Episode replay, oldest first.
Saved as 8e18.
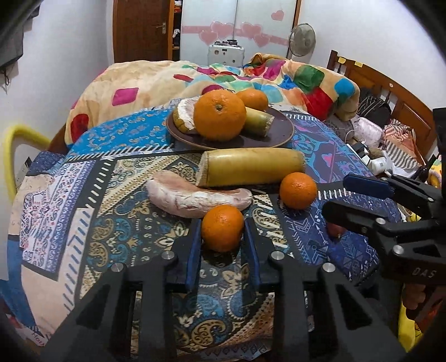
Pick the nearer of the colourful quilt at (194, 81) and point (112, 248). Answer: point (112, 248)
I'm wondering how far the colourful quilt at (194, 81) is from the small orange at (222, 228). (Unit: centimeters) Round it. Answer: 52
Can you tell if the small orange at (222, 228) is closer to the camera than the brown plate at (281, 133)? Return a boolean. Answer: true
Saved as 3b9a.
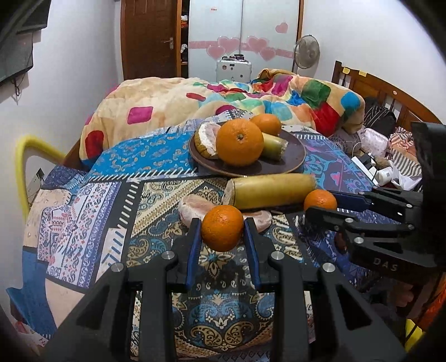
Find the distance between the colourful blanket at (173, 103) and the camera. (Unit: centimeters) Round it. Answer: 55
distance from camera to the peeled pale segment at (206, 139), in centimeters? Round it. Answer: 26
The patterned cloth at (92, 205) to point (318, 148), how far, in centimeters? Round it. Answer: 41
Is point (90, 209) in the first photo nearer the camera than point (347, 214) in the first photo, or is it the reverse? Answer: point (347, 214) in the first photo
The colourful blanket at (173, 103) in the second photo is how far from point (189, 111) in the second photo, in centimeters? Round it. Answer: 8
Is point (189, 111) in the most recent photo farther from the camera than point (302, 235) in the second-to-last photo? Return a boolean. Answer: true
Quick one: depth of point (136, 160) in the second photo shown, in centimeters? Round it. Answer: 27
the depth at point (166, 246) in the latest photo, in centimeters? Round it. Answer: 15
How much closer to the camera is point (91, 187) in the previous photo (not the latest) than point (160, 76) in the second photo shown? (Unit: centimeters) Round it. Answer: 194
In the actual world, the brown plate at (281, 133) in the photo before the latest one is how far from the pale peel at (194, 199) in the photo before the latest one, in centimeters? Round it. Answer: 18
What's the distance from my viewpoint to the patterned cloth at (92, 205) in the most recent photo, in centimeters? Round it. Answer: 18
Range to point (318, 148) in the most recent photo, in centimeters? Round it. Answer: 32
